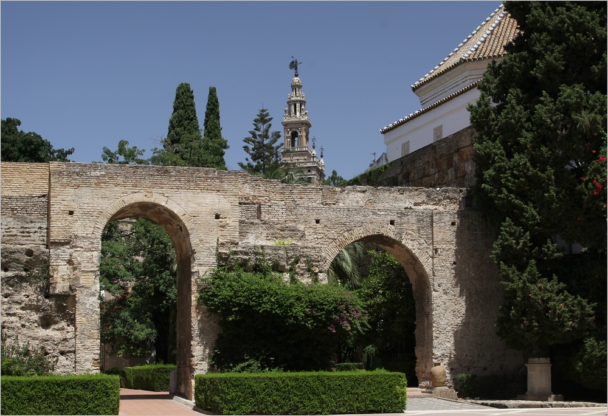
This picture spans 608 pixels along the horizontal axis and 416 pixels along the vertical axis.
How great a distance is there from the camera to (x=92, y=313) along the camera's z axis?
56.1ft

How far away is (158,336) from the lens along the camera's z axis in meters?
27.9

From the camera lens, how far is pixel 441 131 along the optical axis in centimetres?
2686

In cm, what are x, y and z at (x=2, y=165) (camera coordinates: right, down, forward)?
(-639, -90, 1803)

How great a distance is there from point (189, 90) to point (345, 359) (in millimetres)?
17729

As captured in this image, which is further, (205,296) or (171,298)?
(171,298)

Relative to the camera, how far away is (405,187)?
2048cm

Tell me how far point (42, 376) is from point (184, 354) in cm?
438

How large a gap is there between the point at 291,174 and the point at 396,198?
8918mm

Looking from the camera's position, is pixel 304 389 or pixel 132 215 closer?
pixel 304 389

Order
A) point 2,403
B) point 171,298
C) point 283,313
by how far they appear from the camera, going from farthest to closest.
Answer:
point 171,298 > point 283,313 > point 2,403

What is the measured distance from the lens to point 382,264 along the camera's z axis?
77.4ft

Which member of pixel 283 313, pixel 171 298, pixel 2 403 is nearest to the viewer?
pixel 2 403

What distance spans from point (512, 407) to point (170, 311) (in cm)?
1228

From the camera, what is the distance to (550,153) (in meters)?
18.8

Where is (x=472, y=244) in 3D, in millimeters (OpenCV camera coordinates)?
(4011, 870, 20328)

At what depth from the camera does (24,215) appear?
56.9 feet

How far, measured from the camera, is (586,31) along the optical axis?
62.6ft

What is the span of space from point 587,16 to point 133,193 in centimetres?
1072

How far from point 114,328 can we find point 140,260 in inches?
238

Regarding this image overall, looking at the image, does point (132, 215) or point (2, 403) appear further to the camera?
point (132, 215)

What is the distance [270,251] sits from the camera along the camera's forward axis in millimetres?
18219

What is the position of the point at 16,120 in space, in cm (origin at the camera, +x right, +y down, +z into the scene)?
(-1159, -353, 3431)
